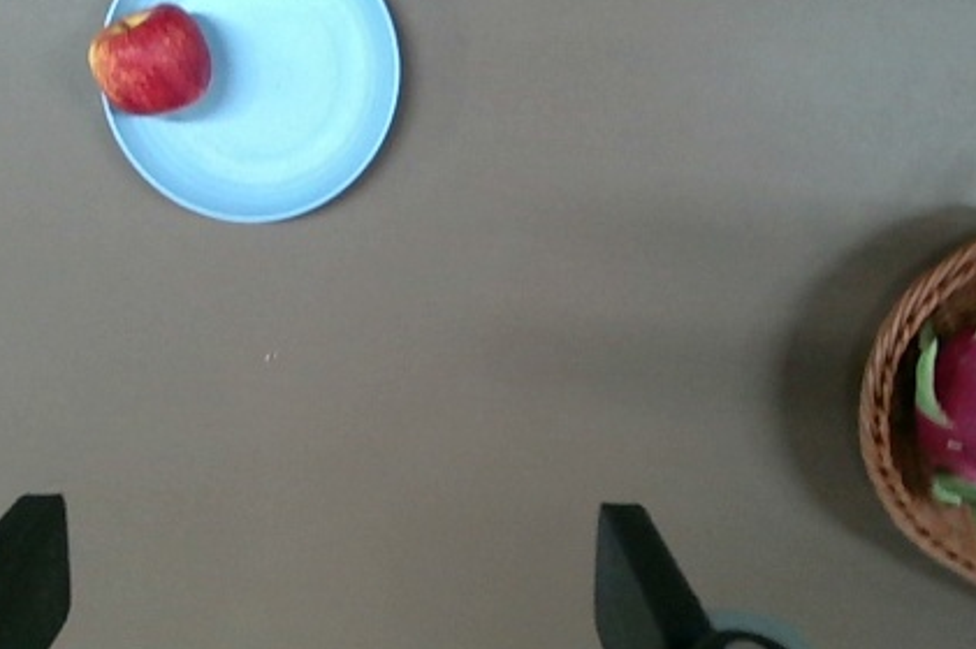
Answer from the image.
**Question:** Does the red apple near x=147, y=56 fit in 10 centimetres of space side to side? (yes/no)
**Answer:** yes

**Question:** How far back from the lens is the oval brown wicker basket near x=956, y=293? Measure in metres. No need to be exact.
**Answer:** That's 0.58 metres.

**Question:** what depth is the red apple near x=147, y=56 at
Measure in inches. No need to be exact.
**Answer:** I'd estimate 21 inches.

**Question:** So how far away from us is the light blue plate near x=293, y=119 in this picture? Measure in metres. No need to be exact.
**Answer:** About 0.61 metres from the camera.

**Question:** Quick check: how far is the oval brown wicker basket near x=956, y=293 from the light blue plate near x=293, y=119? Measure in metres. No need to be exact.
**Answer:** About 0.45 metres.

